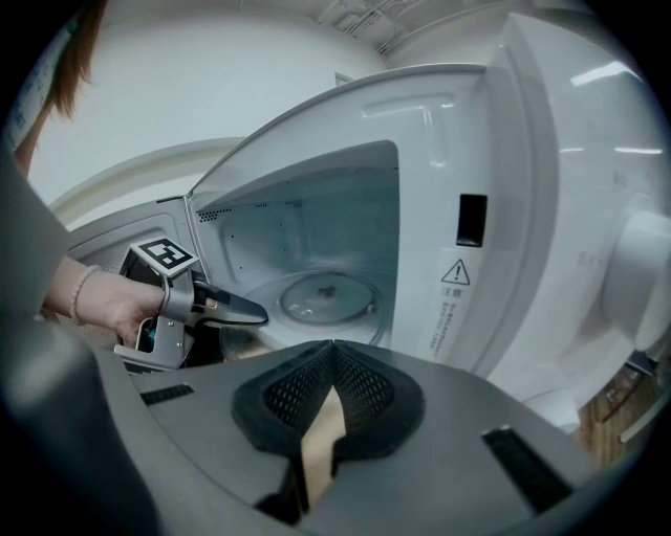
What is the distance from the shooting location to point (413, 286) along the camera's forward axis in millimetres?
75

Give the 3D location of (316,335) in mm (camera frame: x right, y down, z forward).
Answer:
(-25, 90, 189)

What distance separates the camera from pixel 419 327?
3.17 inches

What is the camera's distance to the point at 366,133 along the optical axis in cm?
6.2

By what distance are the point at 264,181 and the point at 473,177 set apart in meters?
0.143

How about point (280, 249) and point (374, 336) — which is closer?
point (374, 336)

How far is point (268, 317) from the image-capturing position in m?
0.224

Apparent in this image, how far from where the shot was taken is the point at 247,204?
0.274 meters

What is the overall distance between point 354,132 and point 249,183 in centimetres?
10.1

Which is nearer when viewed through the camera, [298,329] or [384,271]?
[298,329]

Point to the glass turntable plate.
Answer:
[325, 295]

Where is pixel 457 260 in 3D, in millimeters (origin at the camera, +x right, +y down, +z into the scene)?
(54, -2, 61)

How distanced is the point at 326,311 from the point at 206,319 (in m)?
0.167

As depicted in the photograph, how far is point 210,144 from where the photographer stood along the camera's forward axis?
68.4cm

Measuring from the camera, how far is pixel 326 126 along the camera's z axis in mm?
69

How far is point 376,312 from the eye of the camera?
224mm

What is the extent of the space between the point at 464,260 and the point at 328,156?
0.089 metres

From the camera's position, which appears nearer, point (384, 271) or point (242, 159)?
point (242, 159)
